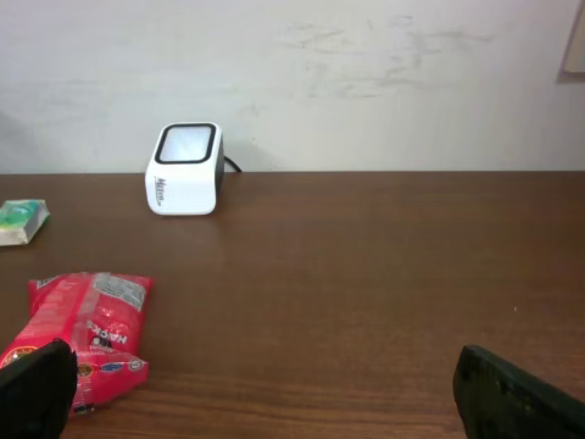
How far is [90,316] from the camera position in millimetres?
289

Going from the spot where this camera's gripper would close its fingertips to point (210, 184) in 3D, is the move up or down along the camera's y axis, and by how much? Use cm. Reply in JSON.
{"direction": "up", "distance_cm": 7.8}

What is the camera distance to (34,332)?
0.849 ft

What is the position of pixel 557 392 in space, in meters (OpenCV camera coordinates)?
(0.046, 0.030, 0.073)

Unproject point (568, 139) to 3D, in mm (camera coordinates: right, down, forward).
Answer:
(399, -116, 599)

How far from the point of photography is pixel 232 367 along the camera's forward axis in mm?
299

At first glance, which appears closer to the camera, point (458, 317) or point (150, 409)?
point (150, 409)

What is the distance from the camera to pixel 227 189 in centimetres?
57.2

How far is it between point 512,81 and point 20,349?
2.086 feet

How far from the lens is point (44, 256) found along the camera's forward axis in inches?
16.89

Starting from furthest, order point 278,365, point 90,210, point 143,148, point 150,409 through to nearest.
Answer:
1. point 143,148
2. point 90,210
3. point 278,365
4. point 150,409

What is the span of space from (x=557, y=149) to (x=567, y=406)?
0.653 metres

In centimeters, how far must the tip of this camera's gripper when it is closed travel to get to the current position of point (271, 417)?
19.5

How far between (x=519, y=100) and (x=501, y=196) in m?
0.148

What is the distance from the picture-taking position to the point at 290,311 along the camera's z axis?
0.350m

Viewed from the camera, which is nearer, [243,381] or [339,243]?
[243,381]

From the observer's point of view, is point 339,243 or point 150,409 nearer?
point 150,409

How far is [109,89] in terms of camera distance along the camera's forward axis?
1.889 feet

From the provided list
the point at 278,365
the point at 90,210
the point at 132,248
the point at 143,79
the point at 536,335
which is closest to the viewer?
the point at 278,365

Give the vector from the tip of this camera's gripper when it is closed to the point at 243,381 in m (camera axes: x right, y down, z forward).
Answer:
(-0.029, 0.084, 0.193)

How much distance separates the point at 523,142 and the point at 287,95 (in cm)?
35.3

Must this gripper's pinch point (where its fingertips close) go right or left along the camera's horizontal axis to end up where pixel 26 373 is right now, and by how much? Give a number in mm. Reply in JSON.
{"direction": "left", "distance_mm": 44}

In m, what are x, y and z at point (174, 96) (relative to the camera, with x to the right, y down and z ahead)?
(-0.177, -0.184, 0.580)

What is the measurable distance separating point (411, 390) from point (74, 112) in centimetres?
60.1

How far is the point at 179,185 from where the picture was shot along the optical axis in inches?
19.15

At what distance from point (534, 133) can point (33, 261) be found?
685mm

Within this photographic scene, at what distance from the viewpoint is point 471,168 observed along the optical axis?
0.623 metres
